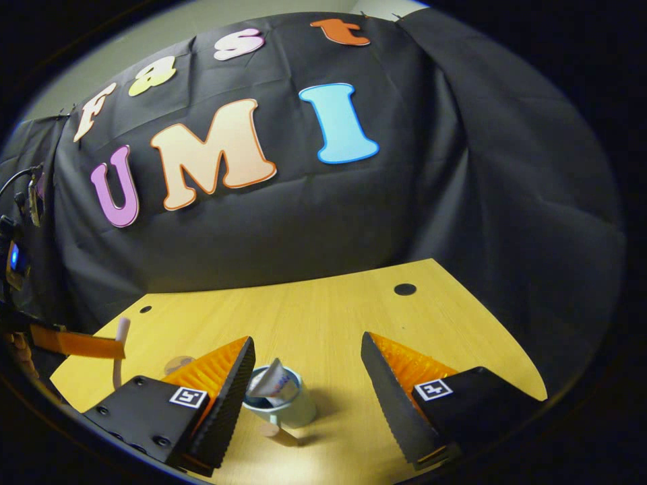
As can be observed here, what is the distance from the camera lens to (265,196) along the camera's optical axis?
564mm

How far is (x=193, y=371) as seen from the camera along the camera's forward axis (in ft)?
0.263

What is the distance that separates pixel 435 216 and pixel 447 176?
0.508 feet

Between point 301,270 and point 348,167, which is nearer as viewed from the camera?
point 348,167

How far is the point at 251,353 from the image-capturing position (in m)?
0.124

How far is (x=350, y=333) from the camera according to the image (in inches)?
14.64

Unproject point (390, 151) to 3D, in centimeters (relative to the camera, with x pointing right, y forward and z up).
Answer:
(19.3, 54.2, 29.1)

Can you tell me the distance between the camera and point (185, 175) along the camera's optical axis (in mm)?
517

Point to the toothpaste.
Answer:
[271,384]

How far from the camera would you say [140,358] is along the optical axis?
0.982ft

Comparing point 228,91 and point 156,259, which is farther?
point 156,259

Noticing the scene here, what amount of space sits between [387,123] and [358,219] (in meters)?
0.341

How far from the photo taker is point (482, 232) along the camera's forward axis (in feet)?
2.023

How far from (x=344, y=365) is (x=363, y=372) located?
0.036m

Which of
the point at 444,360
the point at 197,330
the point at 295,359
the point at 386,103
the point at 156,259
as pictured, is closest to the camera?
the point at 444,360

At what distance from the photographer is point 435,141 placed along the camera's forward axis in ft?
1.780

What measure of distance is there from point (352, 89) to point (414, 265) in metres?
0.626

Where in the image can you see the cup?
(291,407)

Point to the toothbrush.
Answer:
(121, 331)

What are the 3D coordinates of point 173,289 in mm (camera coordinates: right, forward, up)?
(-549, 641, -194)
